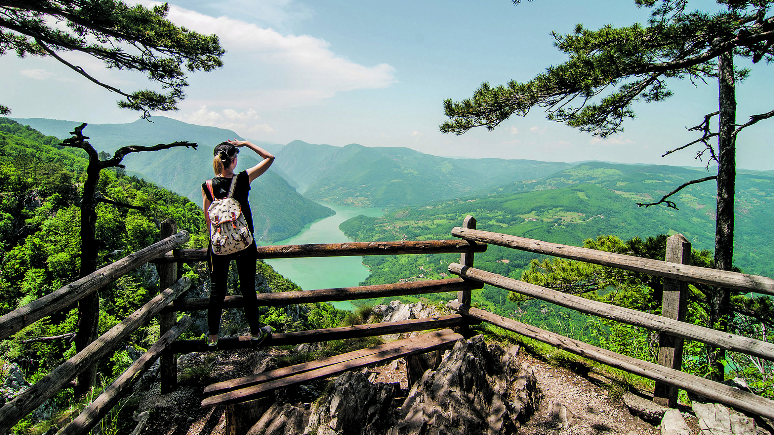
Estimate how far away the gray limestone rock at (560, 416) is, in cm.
275.2
